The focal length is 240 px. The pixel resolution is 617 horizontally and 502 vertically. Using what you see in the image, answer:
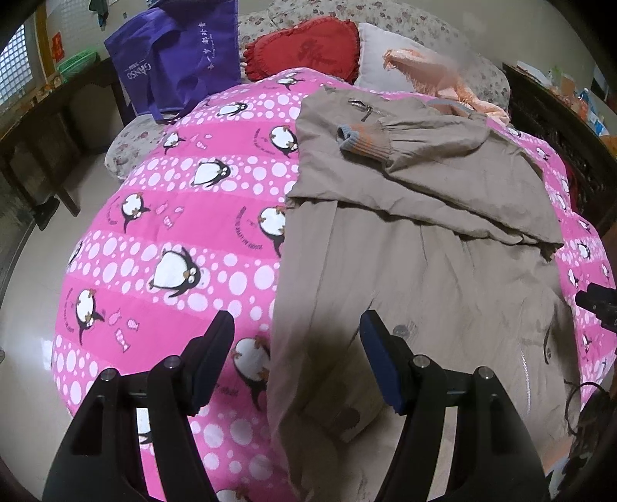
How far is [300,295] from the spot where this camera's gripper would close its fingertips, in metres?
0.05

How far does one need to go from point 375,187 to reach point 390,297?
0.11m

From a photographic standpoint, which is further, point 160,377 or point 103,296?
point 103,296

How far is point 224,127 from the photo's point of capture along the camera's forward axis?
307 millimetres

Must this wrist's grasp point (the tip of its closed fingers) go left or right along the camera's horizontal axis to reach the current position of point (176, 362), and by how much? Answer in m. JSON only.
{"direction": "left", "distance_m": 0.042}

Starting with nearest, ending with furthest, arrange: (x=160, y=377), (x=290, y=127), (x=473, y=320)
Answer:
(x=160, y=377)
(x=473, y=320)
(x=290, y=127)

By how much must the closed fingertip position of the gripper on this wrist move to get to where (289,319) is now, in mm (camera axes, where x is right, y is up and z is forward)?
(-5, -15, 42)

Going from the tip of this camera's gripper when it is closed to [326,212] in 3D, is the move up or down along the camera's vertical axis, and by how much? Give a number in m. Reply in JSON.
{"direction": "up", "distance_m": 0.073}

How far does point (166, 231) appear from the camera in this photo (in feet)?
0.75

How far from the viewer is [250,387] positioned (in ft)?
0.53

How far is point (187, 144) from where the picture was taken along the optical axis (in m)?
0.31

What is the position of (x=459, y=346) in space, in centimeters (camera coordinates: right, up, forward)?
(13.3, -7.6, 15.0)

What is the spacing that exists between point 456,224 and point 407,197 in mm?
66

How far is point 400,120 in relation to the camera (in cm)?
23.6

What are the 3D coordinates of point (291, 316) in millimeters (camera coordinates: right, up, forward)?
(-4, -47, 173)

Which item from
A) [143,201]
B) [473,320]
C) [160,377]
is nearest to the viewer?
[160,377]

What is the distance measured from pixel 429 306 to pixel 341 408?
0.366ft

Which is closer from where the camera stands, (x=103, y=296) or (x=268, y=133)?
(x=103, y=296)

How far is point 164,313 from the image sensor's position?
0.18 m

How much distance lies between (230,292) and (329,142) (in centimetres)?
19.7

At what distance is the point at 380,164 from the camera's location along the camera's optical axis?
240mm

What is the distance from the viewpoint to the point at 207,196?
25.2 centimetres

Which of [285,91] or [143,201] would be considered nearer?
[143,201]

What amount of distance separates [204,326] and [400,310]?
166 millimetres

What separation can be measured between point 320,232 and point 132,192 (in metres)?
0.25

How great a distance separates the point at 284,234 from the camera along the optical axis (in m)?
0.22

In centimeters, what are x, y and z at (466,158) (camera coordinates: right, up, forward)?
(22.6, 12.5, 23.8)
